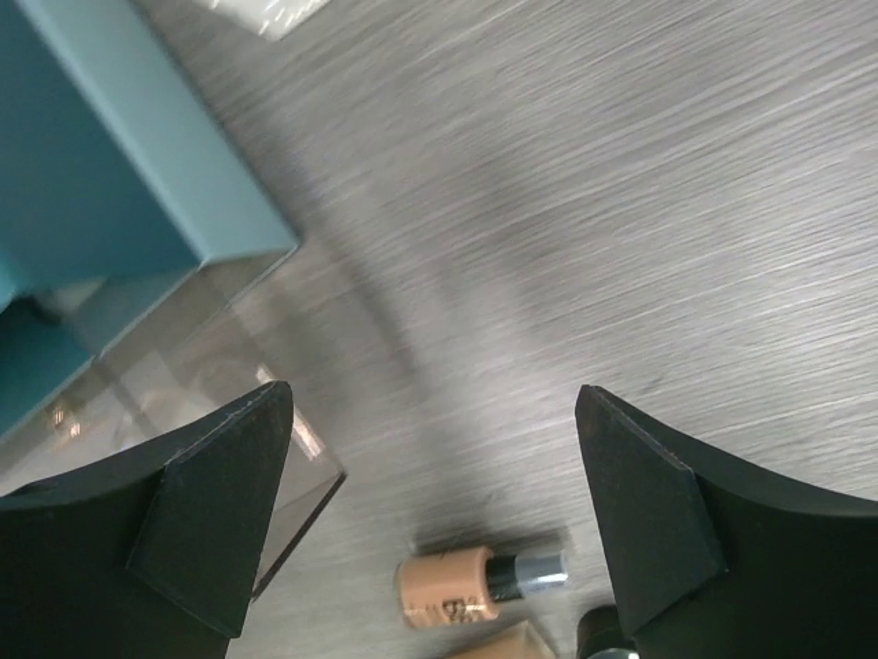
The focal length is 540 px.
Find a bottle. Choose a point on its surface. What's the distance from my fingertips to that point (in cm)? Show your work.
Where the fingertips would meet: pixel (430, 394), depth ~ 14.9 cm
Bottle: pixel (453, 586), depth ~ 28.2 cm
Forward = object depth - fingertip depth = 28.2 - 14.9 = 13.3 cm
Right of the fingertips ~ 0.9 cm
Down from the fingertips ~ 11.8 cm
Straight-line distance = sqrt(forward**2 + right**2 + down**2) = sqrt(13.3**2 + 0.9**2 + 11.8**2) = 17.8 cm
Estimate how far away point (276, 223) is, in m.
0.280
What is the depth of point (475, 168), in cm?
26.3
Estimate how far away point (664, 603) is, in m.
0.091
